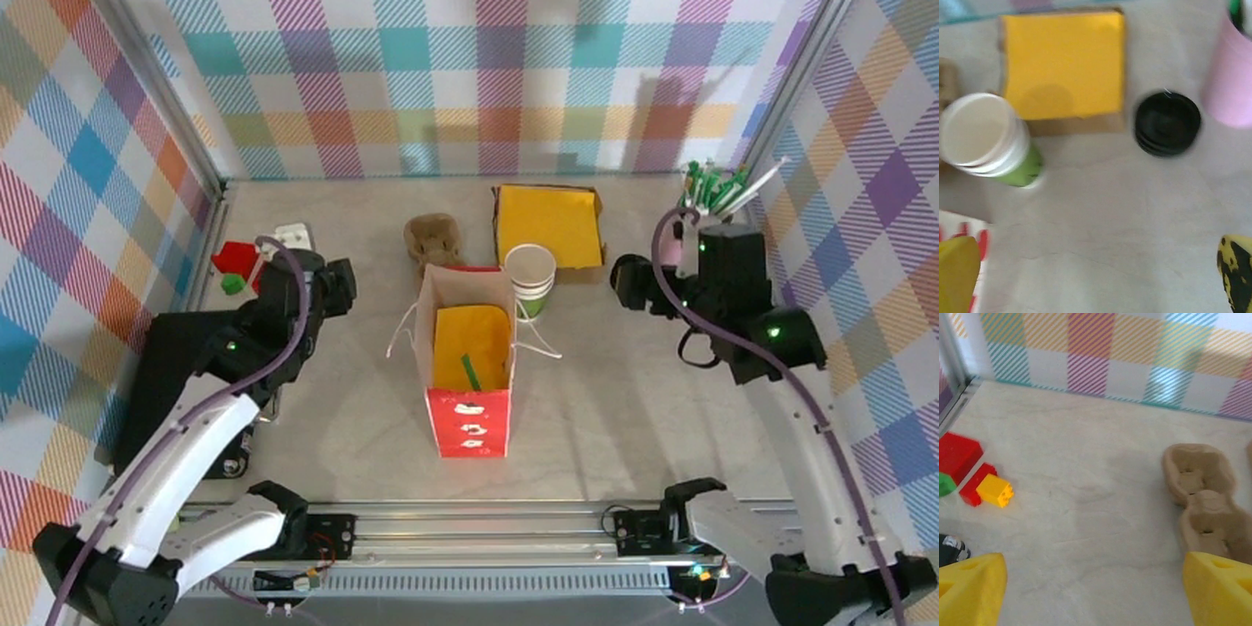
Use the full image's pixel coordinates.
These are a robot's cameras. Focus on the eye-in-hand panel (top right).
- To center the gripper on the black lid located at (1167, 123), go left or right?
Options: right | left
- right
